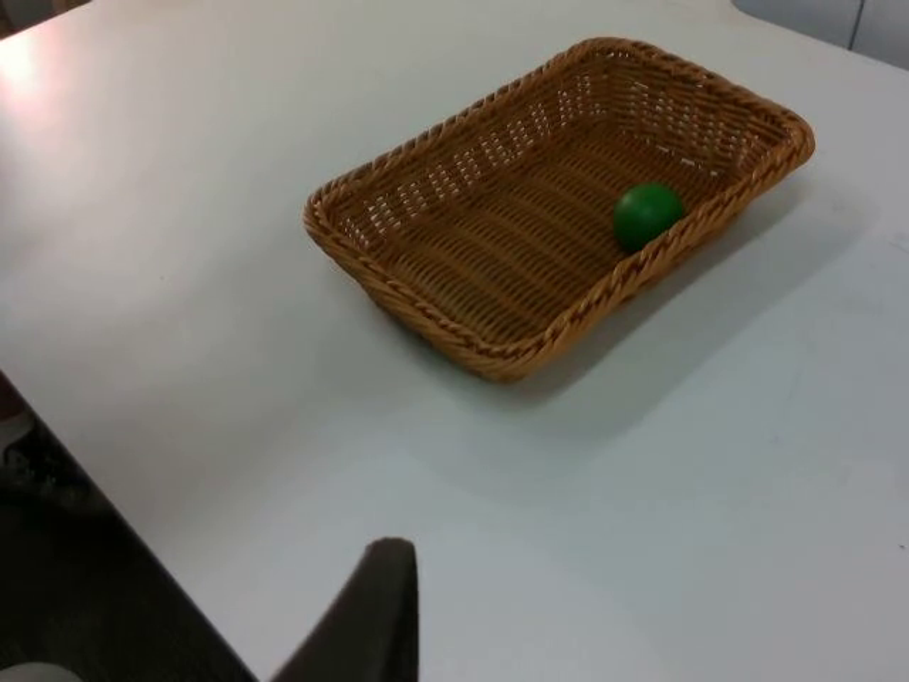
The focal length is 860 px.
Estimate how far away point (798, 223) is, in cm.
58.6
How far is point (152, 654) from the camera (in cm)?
112.0
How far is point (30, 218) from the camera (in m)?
0.645
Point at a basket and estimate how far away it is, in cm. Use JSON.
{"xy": [426, 317], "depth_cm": 47.1}
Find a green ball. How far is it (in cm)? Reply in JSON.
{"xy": [648, 213], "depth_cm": 53.2}
